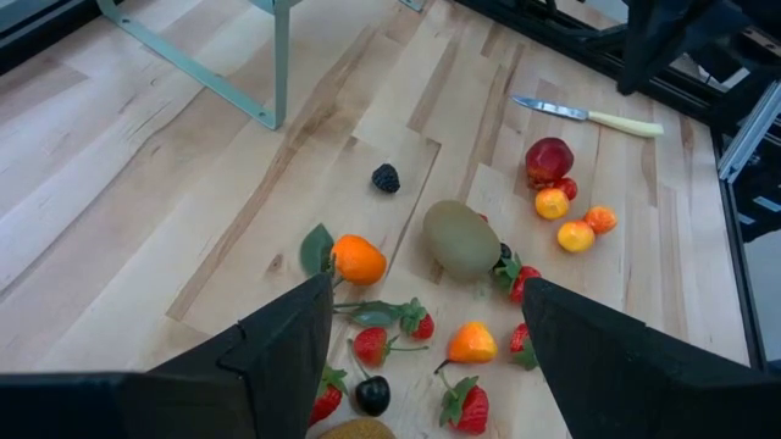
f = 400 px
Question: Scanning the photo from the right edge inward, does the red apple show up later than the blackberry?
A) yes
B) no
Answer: B

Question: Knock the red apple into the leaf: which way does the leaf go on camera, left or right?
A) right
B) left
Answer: B

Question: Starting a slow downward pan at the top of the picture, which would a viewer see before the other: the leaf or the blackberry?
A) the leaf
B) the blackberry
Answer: B

